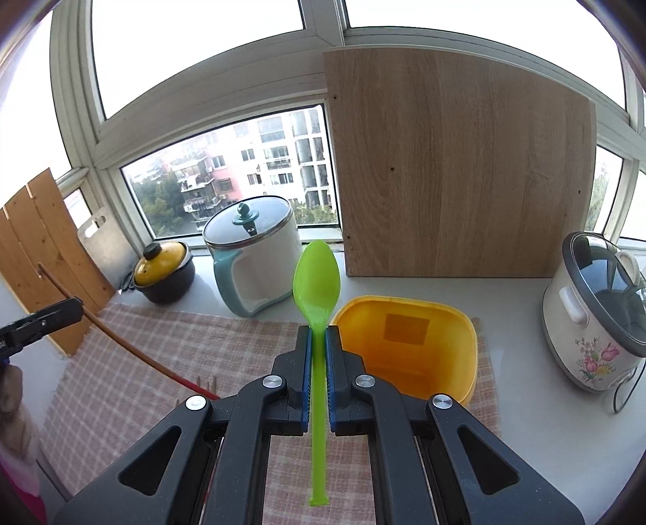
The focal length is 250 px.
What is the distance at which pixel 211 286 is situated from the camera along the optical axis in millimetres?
529

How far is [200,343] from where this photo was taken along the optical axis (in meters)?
0.406

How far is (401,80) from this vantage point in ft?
0.906

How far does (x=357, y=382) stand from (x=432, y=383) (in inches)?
10.63

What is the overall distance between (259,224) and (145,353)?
0.353m

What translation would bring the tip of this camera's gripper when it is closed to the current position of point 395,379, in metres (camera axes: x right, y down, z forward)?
(0.103, 0.114, 0.174)

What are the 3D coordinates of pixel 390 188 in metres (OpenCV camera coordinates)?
(0.117, -0.130, 0.377)

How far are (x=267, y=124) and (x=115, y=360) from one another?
2.003 feet

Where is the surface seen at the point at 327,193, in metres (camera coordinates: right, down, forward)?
(0.020, -0.170, 0.542)

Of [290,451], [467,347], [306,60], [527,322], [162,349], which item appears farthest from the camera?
[162,349]

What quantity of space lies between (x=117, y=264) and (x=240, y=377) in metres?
0.580

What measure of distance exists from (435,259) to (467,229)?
0.276 ft

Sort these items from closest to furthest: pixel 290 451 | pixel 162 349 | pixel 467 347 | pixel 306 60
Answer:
pixel 467 347 → pixel 290 451 → pixel 306 60 → pixel 162 349

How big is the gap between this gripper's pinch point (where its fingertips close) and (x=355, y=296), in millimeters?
324

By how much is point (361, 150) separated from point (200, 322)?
428mm

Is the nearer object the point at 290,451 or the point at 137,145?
the point at 290,451

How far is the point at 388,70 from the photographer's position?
271 millimetres

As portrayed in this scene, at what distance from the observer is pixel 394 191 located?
378 millimetres

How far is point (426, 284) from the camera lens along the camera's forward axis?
0.441 meters

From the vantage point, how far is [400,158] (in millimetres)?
346

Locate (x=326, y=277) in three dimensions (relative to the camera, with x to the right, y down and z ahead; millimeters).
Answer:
(4, 5, 135)

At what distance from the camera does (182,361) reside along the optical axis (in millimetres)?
378

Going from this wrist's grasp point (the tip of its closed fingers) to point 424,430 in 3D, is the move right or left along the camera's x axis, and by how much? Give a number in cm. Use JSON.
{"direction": "right", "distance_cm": 3.3}

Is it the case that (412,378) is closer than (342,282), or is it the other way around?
(412,378)

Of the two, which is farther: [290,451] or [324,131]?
[324,131]

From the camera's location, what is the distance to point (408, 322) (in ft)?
0.843

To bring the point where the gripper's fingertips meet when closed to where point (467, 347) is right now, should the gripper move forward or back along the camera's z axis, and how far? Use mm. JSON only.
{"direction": "forward", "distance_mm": 70}
